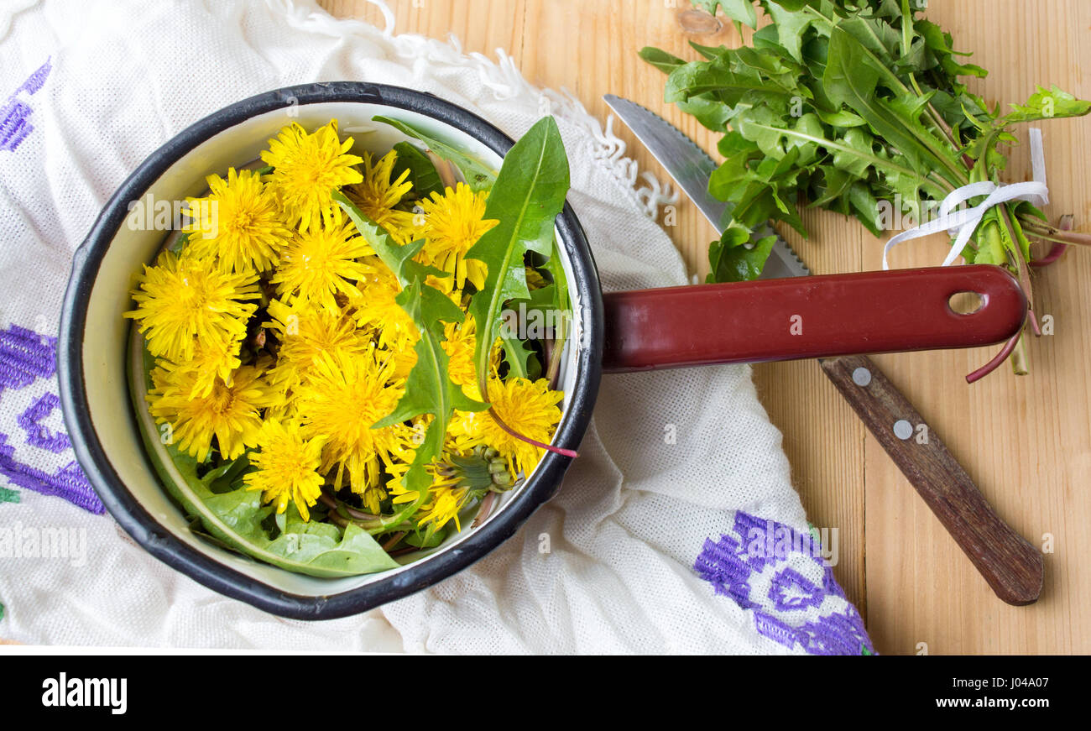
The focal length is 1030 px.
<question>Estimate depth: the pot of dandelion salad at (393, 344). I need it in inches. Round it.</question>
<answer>About 13 inches.</answer>
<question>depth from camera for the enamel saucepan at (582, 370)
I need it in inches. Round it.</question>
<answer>About 12 inches.</answer>
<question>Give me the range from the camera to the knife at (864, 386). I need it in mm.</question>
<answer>About 406 millimetres.</answer>
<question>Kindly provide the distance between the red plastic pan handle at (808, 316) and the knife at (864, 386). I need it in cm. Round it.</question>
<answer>About 11 centimetres.</answer>
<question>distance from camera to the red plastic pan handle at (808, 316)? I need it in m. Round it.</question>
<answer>About 0.31 metres.</answer>
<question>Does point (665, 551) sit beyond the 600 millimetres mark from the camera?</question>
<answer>No.</answer>
